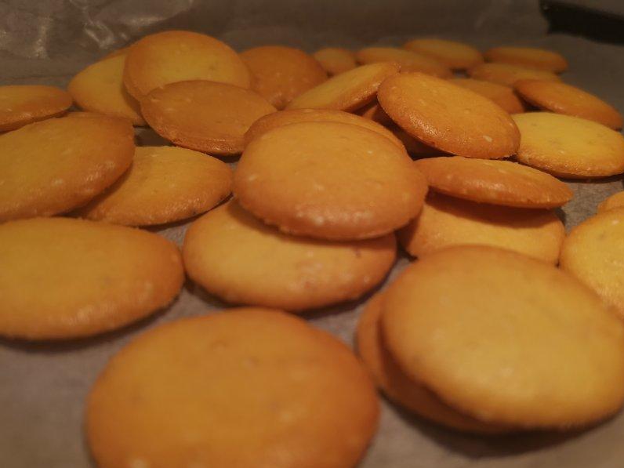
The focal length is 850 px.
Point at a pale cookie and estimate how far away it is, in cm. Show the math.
Position in the image: (230, 415)
Edges: (85, 427), (379, 406)
Span in pixels = √((379 - 85)² + (427 - 406)²) = 295 px
Actual span ≈ 4.9 cm
Depth = focal length · actual span / span in pixels = 850 · 4.9 / 295 = 14.1 cm
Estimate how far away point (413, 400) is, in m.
0.154
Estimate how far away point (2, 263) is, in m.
0.169
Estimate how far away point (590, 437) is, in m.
0.151
